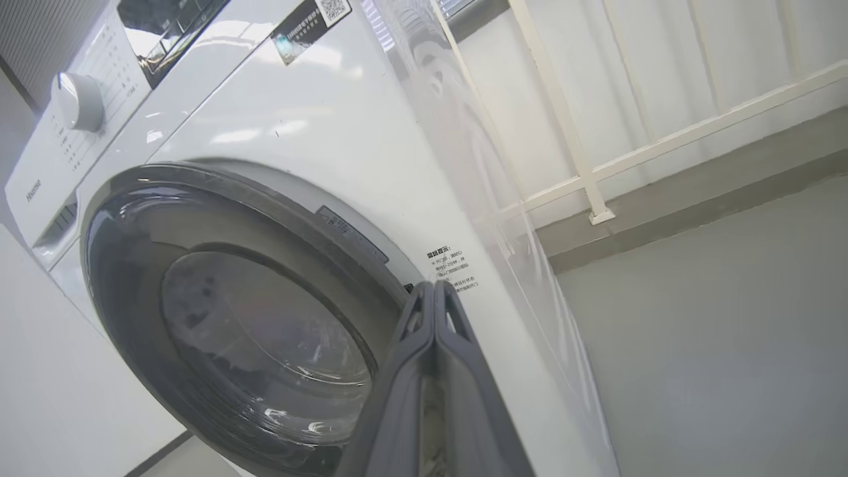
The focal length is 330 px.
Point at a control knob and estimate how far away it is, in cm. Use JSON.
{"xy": [75, 101], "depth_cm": 27.6}
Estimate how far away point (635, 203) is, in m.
1.007
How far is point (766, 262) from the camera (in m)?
0.660
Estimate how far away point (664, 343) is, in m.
0.633
